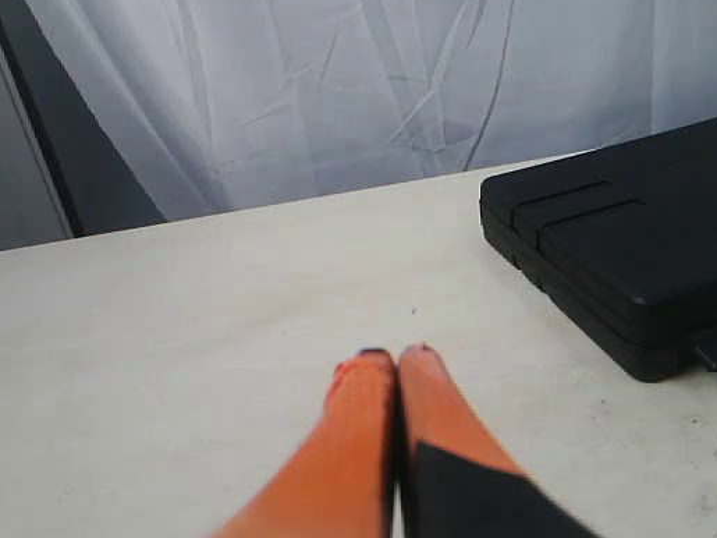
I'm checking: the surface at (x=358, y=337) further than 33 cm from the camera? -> yes
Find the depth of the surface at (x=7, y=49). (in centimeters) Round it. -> 69 cm
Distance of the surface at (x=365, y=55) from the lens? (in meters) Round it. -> 0.69 m
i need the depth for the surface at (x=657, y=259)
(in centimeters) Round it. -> 41 cm
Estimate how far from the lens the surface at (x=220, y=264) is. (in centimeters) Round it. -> 62 cm
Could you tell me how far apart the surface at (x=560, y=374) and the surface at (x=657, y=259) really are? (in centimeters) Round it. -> 9 cm
